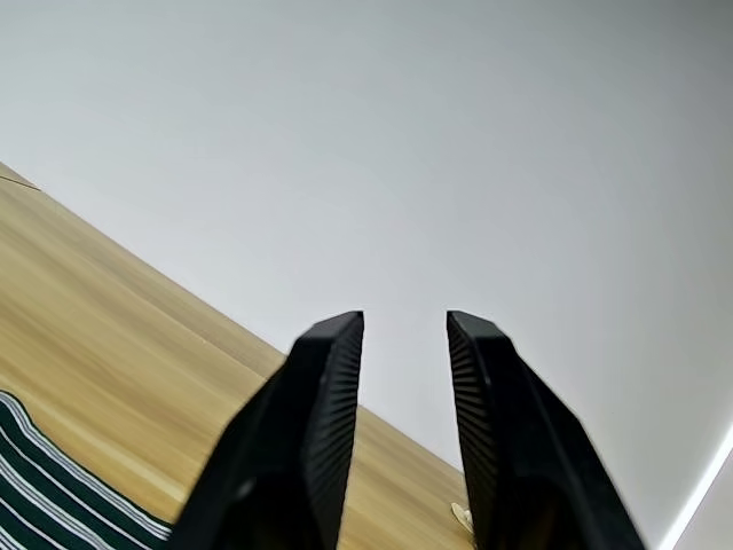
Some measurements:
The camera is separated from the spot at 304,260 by 0.626 m.
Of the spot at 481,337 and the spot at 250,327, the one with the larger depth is the spot at 250,327.
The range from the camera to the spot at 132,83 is 0.582 m.
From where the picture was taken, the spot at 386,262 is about 0.631 m away.
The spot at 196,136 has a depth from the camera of 0.593 m.
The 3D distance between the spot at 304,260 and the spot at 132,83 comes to 0.410 m.
